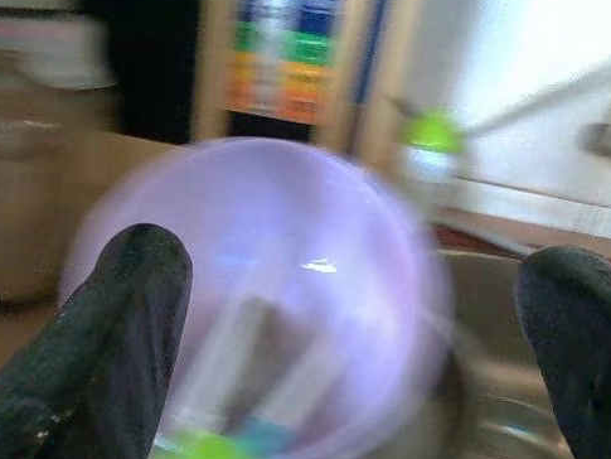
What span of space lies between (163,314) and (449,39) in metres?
0.487

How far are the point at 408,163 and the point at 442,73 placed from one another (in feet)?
0.425

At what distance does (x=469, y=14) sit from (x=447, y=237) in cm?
21.6

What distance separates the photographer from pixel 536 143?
0.537m

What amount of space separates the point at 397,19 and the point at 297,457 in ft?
0.922

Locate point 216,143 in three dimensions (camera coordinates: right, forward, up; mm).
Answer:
(-44, 251, 42)

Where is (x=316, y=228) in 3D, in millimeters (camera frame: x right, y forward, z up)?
(6, 269, 0)

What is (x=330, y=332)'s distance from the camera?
0.250m

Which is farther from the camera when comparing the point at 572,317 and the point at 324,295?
the point at 324,295

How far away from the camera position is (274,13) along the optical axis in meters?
0.336

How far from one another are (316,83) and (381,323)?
0.187 m

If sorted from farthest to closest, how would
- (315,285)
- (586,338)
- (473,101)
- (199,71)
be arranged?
(473,101)
(199,71)
(315,285)
(586,338)

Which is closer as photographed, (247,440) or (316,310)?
(247,440)

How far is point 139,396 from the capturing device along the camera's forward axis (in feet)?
0.242

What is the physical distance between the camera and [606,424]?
0.235ft

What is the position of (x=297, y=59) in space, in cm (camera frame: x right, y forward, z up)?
(-0.5, 34.8, 11.4)

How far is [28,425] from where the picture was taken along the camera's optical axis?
2.13 inches

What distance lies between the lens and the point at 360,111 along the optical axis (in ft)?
1.196

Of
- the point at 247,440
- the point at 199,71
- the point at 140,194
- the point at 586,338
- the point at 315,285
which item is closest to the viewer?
the point at 586,338

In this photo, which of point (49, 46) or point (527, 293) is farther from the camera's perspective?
point (49, 46)

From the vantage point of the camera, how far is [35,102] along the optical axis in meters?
0.241

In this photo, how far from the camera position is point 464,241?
1.618 ft

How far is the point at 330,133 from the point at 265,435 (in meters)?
0.237
